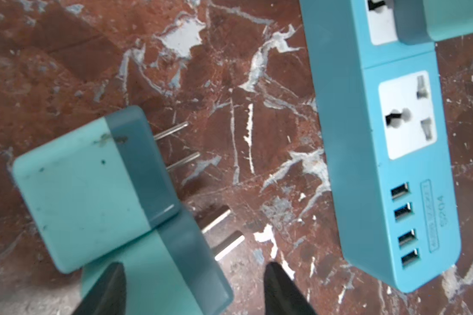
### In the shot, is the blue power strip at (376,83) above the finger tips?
Yes.

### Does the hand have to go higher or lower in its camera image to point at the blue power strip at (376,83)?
Up.

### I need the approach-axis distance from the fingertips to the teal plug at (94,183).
Approx. 1.3 cm.

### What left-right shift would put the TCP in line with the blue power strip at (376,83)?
Right: 8.2 cm.

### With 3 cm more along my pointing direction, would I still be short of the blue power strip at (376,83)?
Yes.

